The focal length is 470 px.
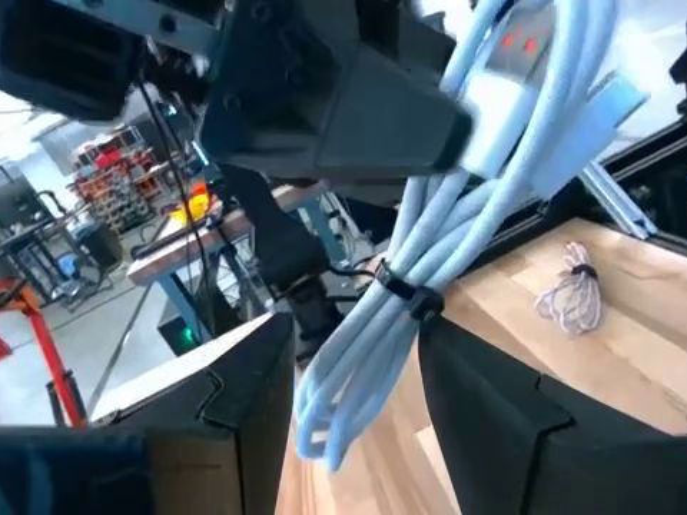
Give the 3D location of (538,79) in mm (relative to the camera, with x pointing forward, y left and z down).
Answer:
(75, -31, -28)

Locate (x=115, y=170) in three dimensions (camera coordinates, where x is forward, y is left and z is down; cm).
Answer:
(512.3, 258.7, -98.1)

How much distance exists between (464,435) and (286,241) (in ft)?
1.618

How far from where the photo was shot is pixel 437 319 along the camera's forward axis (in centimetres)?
10.1

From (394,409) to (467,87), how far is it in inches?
16.43

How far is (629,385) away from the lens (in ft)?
1.225

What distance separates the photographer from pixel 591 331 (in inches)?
17.36

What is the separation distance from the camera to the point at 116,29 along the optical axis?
0.129 m

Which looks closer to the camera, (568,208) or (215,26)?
(215,26)

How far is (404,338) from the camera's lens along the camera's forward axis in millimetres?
101

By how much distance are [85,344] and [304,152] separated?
481.1 cm

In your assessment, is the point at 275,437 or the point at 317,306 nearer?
the point at 275,437

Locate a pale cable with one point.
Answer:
(463, 228)

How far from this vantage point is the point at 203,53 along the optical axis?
0.440 feet

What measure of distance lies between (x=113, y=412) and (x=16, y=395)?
13.128ft

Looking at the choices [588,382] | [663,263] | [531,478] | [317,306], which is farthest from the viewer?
[317,306]

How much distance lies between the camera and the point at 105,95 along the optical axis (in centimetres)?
13.0

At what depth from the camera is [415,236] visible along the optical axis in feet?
0.305
